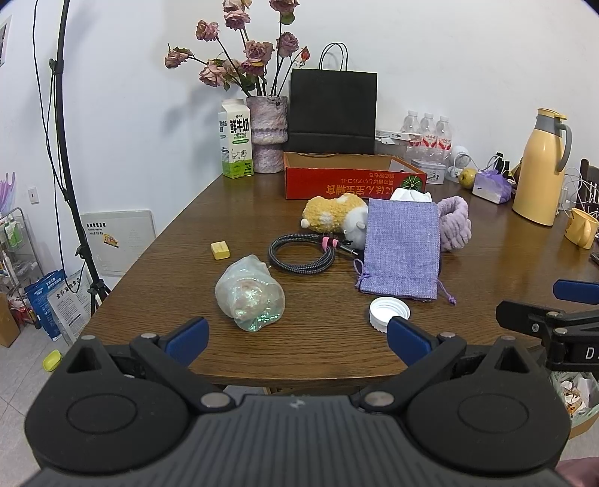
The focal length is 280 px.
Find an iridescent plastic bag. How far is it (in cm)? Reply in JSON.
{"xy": [246, 291], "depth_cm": 24.1}
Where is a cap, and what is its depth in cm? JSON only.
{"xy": [383, 308], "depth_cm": 26.9}
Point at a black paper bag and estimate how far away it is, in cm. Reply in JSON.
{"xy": [331, 117], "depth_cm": 75.2}
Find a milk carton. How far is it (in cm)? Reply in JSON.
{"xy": [234, 115], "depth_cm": 70.6}
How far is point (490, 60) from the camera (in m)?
0.680
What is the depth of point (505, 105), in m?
0.760
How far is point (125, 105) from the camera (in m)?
0.812
